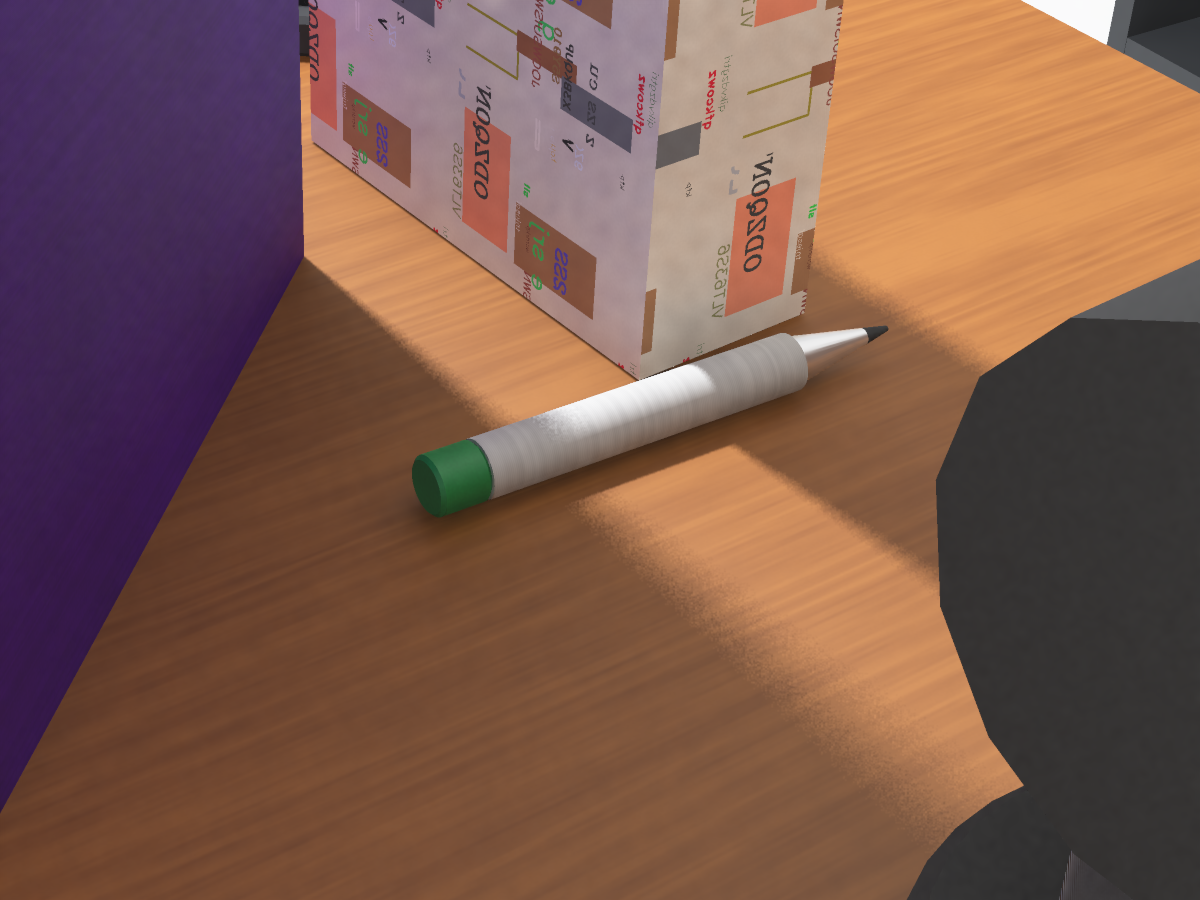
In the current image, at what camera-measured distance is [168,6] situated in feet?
1.634

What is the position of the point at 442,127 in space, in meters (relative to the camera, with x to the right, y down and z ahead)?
(-0.043, -0.089, 0.639)

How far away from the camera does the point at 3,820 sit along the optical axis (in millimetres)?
465

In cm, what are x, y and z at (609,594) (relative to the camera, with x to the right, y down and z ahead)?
(0.2, 3.3, 53.4)

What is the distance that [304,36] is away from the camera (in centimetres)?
74.0

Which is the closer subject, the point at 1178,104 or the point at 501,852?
the point at 501,852

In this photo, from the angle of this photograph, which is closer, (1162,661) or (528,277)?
(1162,661)

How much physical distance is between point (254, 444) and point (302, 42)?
8.35 inches

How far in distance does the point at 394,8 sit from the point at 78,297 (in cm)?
19.8

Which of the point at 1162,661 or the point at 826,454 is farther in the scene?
the point at 826,454

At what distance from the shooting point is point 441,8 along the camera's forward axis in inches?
24.38

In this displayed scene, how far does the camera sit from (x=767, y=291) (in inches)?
24.42

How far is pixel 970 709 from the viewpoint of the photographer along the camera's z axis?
0.508 metres

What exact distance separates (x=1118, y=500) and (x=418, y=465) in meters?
0.262

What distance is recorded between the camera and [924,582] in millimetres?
544

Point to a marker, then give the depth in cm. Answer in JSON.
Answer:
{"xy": [625, 418], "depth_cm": 56.8}

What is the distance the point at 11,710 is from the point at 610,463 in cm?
17.1

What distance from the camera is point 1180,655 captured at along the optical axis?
0.314 metres
